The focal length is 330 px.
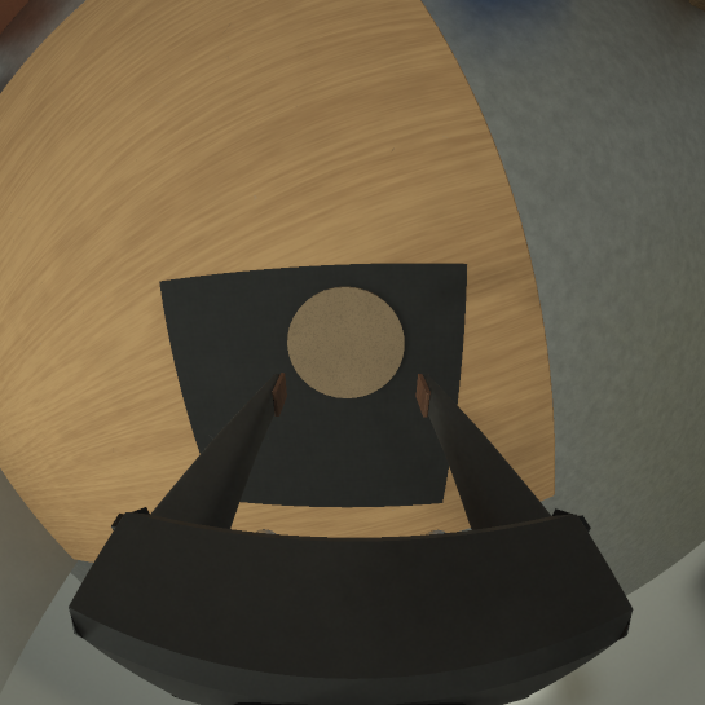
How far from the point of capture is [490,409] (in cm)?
29.1

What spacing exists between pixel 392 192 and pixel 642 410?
6.331 feet

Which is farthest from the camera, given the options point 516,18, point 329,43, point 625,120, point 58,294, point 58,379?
point 625,120

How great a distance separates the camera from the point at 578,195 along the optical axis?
96.2cm

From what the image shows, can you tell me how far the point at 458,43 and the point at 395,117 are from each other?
1.171 m

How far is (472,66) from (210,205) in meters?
1.219

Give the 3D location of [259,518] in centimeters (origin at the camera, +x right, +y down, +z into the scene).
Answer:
(-11.3, 20.0, 35.2)

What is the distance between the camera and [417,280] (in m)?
0.251

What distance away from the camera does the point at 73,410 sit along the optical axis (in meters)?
0.314

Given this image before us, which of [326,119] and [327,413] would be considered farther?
[327,413]

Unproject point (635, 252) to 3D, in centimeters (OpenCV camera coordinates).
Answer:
(124.0, -43.7, 101.5)

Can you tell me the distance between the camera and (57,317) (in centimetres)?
27.0

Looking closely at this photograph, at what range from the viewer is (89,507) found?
385 mm

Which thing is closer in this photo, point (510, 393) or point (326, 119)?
point (326, 119)

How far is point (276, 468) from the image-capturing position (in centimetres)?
32.1

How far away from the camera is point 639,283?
41.74 inches

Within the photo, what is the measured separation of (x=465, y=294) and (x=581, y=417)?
1497 mm

